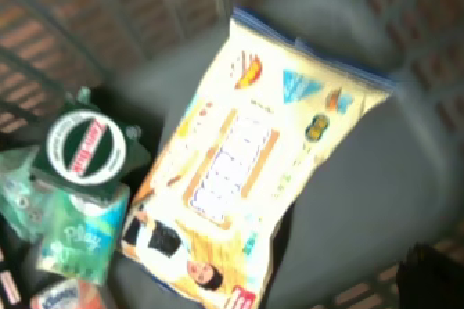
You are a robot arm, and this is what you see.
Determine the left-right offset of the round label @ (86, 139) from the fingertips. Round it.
It comes to 0.07 metres left.

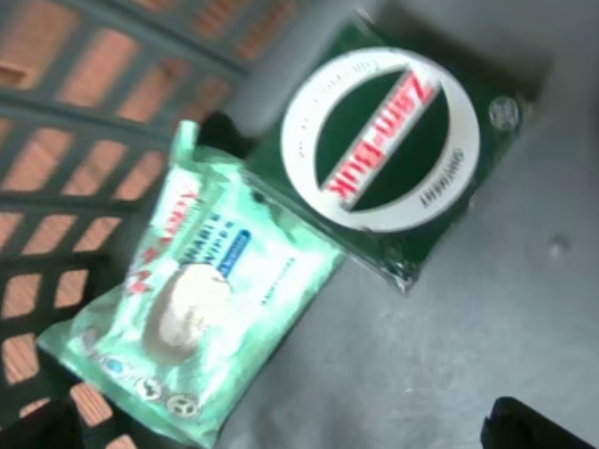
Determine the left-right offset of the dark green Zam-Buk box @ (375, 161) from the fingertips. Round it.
It comes to 0.03 metres right.

